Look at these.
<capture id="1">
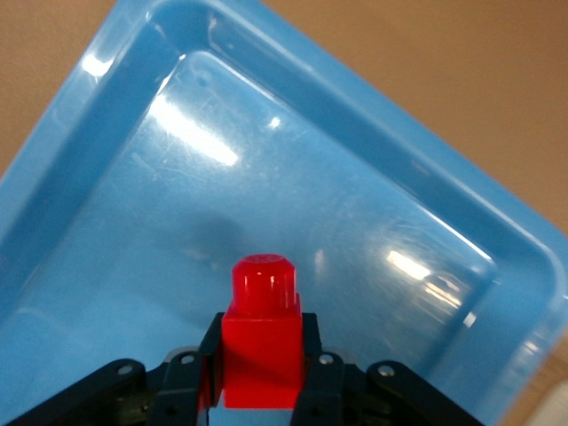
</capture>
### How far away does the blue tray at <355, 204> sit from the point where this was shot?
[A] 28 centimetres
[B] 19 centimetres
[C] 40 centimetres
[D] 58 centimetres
[B]

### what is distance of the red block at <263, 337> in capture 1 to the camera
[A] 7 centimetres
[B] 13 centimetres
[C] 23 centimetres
[B]

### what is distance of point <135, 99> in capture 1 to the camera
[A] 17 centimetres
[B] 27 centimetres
[A]

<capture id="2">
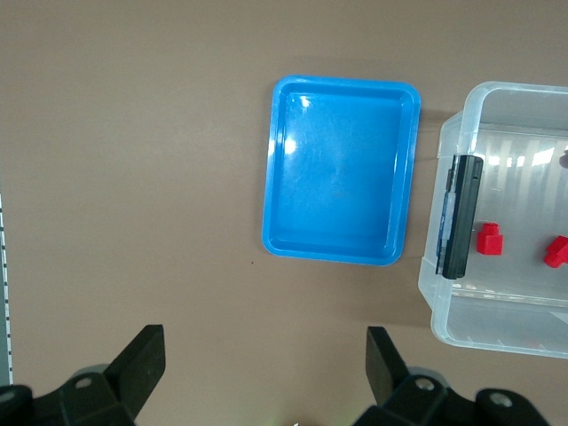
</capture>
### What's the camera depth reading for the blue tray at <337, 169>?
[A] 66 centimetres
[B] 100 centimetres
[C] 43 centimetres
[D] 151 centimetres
[A]

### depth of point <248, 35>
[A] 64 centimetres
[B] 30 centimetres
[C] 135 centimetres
[A]

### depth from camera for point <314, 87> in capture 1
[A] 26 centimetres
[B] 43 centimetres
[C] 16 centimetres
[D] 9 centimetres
[C]

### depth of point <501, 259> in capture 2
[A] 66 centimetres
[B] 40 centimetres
[A]

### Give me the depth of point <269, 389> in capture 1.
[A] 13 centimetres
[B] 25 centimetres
[A]

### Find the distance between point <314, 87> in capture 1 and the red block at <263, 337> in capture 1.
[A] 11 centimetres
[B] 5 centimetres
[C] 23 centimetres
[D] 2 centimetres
[A]

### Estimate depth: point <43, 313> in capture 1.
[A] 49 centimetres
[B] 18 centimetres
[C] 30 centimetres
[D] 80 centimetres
[B]

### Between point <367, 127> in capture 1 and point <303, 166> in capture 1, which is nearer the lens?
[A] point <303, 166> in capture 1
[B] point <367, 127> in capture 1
[B]

